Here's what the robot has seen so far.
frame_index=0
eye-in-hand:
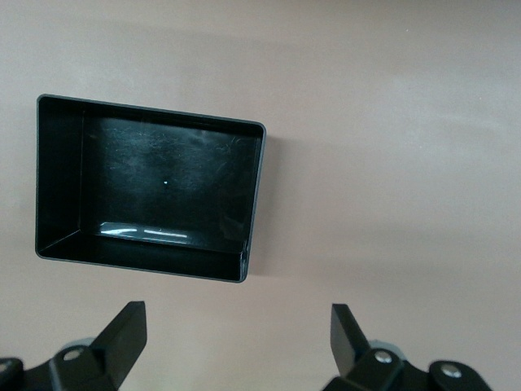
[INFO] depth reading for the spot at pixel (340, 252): 579 millimeters
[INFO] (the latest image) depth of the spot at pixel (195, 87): 533 millimeters
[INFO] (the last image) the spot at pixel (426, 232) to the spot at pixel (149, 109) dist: 516 millimeters
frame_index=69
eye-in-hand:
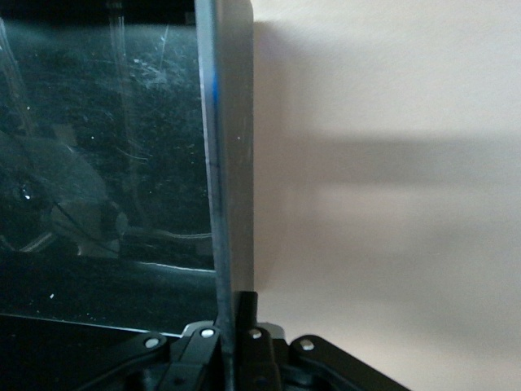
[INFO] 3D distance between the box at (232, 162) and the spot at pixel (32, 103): 171 millimeters
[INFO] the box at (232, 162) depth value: 104 millimeters
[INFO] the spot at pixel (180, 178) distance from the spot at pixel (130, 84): 63 millimeters
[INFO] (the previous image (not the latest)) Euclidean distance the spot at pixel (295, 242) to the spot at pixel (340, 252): 85 millimeters
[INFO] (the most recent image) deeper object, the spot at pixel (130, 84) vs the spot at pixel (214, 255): The spot at pixel (130, 84)
